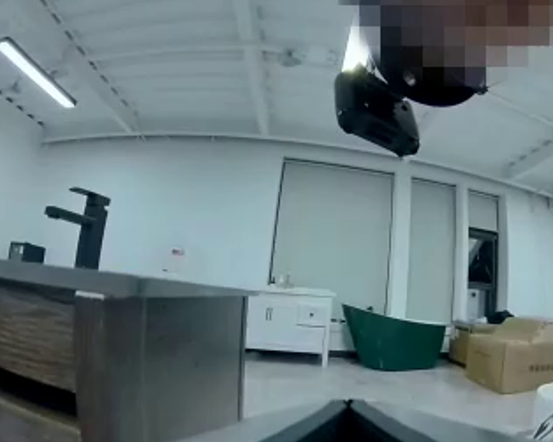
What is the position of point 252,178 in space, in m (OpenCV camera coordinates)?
(-0.319, -0.560, 3.643)

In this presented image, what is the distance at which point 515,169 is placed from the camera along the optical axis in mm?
2956

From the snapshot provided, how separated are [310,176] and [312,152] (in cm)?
35.5

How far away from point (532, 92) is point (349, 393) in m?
3.38

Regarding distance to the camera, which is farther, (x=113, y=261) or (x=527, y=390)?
(x=113, y=261)

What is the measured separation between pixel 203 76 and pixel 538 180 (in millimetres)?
4859

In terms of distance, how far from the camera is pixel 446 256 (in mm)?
3240

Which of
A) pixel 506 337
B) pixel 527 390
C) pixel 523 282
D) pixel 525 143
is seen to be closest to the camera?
pixel 527 390

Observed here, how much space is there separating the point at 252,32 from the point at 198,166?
6.617ft

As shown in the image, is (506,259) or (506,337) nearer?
(506,337)

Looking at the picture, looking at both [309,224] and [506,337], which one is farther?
[309,224]

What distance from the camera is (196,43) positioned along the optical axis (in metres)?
2.44

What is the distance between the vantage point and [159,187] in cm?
369.1

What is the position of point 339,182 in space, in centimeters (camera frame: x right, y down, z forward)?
(84.1, -55.1, 363.8)

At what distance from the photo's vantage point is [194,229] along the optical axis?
11.474 feet

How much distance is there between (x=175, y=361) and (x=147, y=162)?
4.10 meters

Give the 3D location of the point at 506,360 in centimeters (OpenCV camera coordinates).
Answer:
(183.3, 108.9, 143.9)

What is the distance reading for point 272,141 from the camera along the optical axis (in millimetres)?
3774

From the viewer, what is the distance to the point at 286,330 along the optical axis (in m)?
2.60

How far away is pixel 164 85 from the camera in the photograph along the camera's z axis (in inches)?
120.49

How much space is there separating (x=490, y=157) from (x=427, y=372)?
10.212 ft

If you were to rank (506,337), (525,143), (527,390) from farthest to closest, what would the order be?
(525,143), (506,337), (527,390)

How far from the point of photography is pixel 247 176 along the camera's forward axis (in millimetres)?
3653
